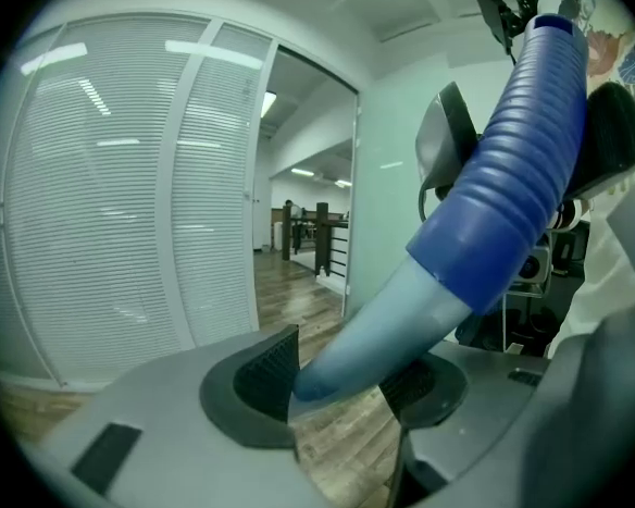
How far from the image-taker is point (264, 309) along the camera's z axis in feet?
6.384

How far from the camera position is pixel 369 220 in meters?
1.392

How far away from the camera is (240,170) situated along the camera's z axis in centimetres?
88.5

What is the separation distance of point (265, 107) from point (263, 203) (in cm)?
256.1

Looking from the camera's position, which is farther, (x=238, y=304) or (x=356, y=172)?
(x=356, y=172)

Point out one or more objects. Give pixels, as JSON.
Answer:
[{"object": "blue ribbed grip", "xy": [513, 174]}]

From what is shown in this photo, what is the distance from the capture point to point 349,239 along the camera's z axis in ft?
5.273

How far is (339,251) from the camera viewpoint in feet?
8.600

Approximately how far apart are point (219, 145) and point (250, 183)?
294 millimetres

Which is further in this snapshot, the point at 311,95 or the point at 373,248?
the point at 311,95

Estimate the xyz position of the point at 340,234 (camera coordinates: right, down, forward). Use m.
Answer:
(0.368, -0.310, 2.555)

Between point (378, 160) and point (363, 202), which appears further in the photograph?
point (363, 202)

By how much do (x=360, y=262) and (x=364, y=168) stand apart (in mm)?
895

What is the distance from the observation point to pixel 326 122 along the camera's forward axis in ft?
7.503

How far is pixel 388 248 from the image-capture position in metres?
1.262

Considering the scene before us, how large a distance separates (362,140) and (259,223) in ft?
12.637

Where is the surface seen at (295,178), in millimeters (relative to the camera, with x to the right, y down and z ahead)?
(-673, -2177, 4505)

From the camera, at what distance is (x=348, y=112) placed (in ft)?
6.199
